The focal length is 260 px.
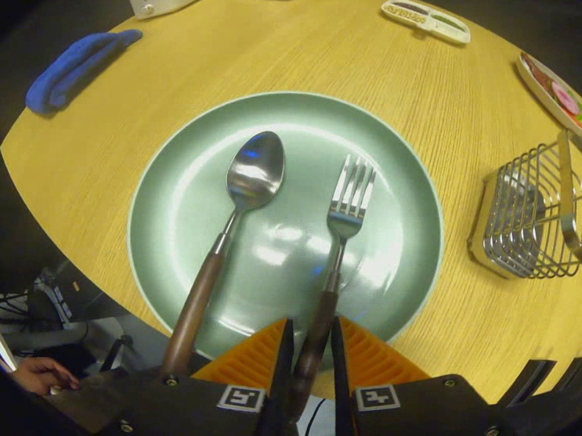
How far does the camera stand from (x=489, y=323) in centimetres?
17.3

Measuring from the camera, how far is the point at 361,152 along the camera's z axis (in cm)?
19.6

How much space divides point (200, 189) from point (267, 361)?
0.153m

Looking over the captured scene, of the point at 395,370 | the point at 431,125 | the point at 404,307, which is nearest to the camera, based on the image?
the point at 395,370

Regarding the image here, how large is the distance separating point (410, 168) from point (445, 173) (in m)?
0.064

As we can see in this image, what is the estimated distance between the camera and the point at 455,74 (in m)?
0.214

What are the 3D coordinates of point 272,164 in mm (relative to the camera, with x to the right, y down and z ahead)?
(-14, -44, 183)

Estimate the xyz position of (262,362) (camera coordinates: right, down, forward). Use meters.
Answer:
(-0.014, 0.069, 0.092)

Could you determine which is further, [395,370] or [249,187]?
[249,187]

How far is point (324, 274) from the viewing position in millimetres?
176

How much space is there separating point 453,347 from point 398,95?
0.949 ft

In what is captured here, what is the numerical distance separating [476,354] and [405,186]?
0.669 feet

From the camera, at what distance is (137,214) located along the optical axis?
17.1cm

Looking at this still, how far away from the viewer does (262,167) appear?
0.181 metres

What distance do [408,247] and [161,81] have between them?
1.056 ft

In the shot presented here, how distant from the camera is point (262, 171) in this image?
181mm

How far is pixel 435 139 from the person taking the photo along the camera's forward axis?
21.6cm

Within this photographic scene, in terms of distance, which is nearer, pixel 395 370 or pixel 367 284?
pixel 395 370

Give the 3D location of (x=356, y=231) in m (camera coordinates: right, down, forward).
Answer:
(0.046, 0.011, 0.177)

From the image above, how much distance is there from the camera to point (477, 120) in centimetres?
21.1

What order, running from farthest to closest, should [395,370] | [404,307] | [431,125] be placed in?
[431,125] → [404,307] → [395,370]

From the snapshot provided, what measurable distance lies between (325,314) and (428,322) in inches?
4.30

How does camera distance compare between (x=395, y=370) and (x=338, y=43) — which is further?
(x=338, y=43)
